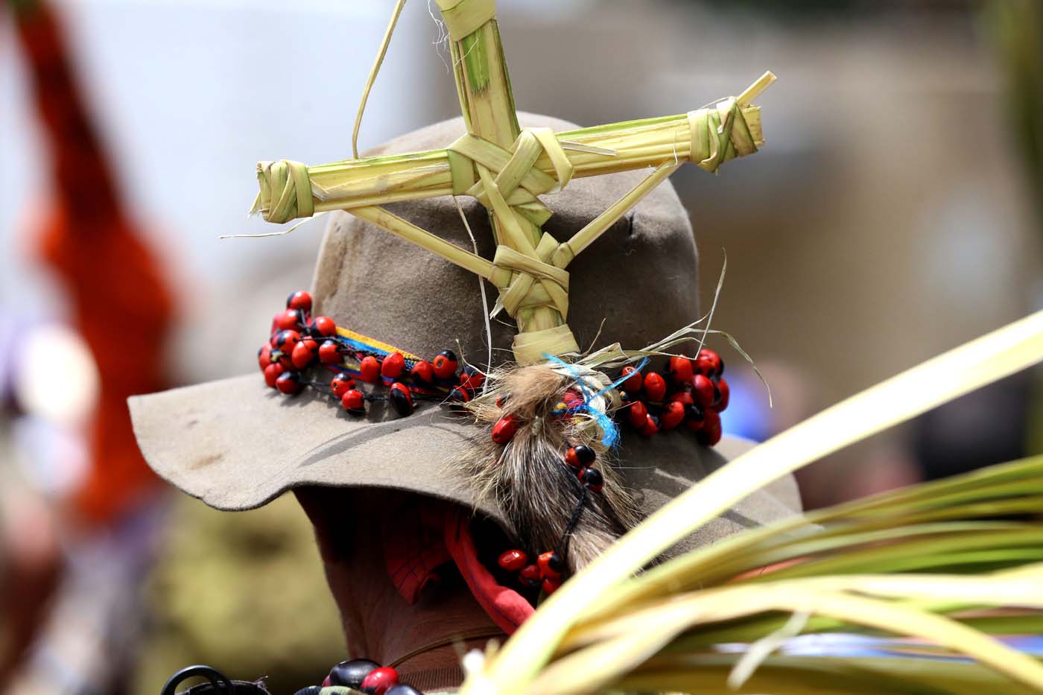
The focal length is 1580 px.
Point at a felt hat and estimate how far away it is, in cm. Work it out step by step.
Pixel: (427, 322)
Edge pixels: (135, 431), (693, 301)
Size in the image = √((693 - 135)² + (431 - 301)²) = 573 px
Physical size ≈ 28.4 cm
Distance = focal length × physical size / size in the image = 1580 × 28.4 / 573 = 78.3 cm
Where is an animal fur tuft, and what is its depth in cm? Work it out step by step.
Pixel: (544, 465)
Edge pixels: (497, 372), (592, 557)
Size in the image = √((592 - 497)² + (557 - 372)²) = 208 px
Physical size ≈ 9.5 cm
Distance = focal length × physical size / size in the image = 1580 × 9.5 / 208 = 72.2 cm
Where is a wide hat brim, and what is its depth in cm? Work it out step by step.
Pixel: (385, 452)
Edge pixels: (135, 431), (797, 494)
Size in the image = √((797 - 135)² + (494 - 431)²) = 665 px
Physical size ≈ 32.8 cm
Distance = focal length × physical size / size in the image = 1580 × 32.8 / 665 = 77.9 cm
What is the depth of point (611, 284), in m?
0.78
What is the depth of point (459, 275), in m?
0.77
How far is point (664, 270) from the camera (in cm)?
79.8
